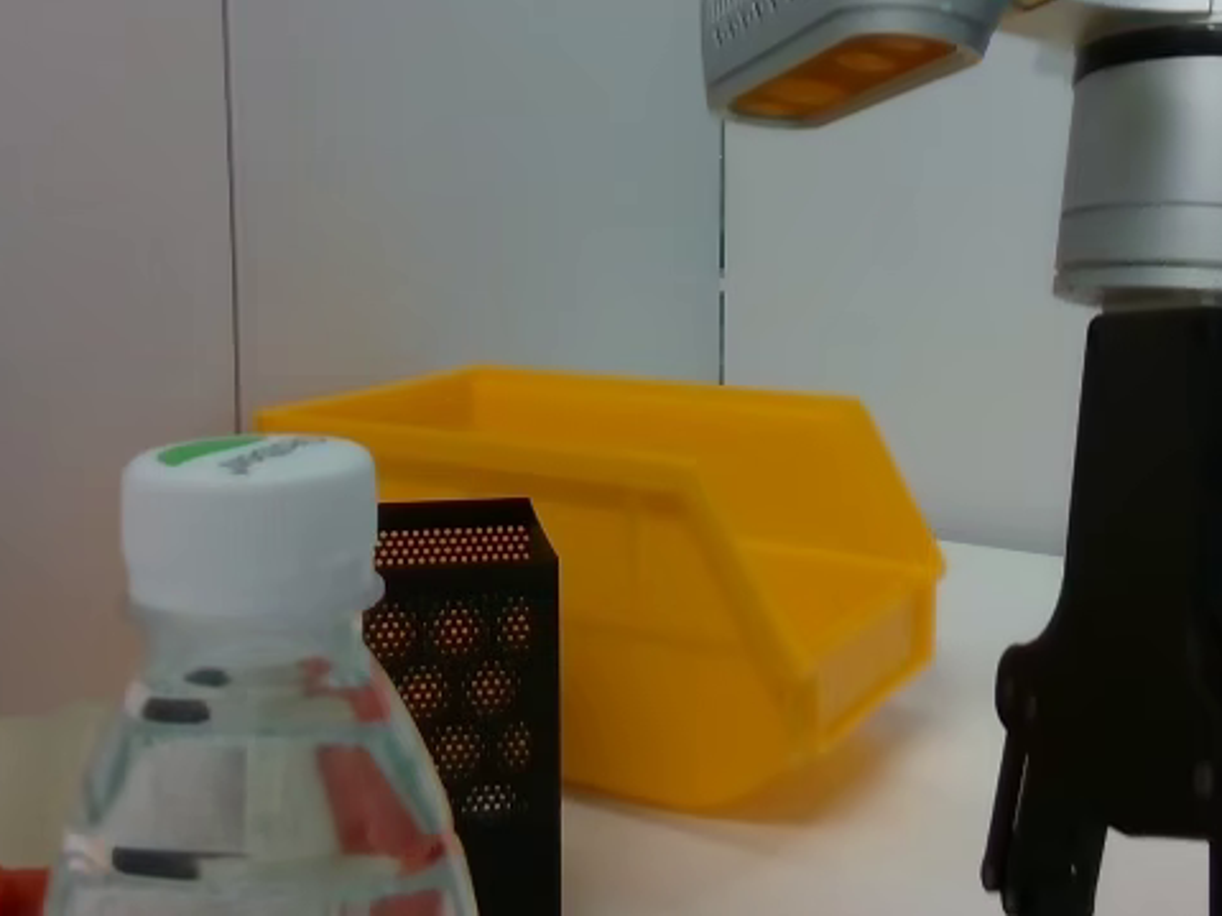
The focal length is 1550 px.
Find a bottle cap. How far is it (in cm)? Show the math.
Pixel: (243, 526)
Edge pixels: (123, 525), (376, 525)
Span in the image = 376 − 123 = 253 px
Real span ≈ 3.1 cm
Depth = focal length × real span / span in the image = 1550 × 3.1 / 253 = 19.0 cm
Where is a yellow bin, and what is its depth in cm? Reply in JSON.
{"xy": [679, 598], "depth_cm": 48.7}
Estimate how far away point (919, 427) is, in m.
0.883
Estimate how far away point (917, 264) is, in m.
0.874
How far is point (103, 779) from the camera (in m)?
0.202
